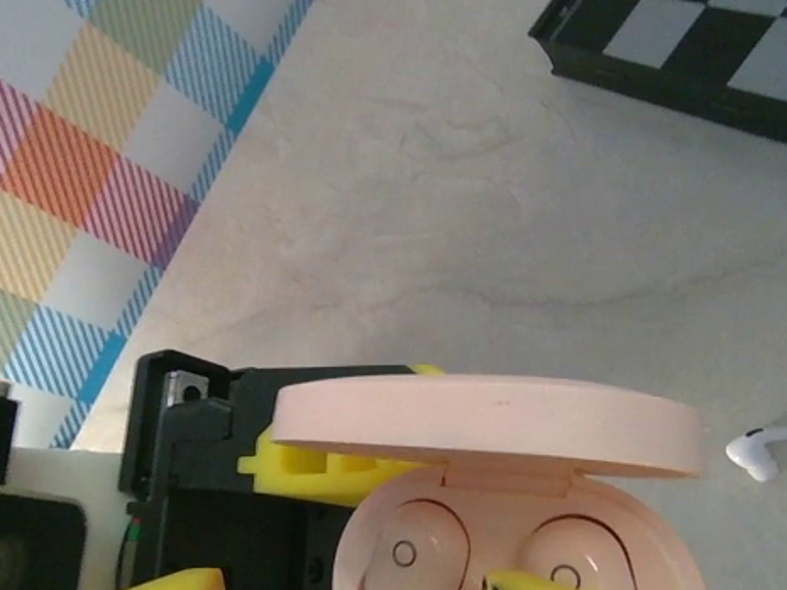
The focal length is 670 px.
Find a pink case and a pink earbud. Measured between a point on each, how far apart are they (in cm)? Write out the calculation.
Pink case: at (510, 499), depth: about 10.6 cm
Pink earbud: at (412, 580), depth: about 10.8 cm
Offset across the image: about 2.1 cm
Depth offset = 10.8 - 10.6 = 0.2 cm
Total distance = sqrt(offset across the image^2 + depth offset^2) = sqrt(2.1^2 + 0.2^2) = 2.1 cm
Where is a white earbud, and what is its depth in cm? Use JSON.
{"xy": [747, 452], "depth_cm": 30.3}
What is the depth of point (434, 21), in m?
0.554
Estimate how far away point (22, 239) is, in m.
0.643
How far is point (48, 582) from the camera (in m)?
0.110
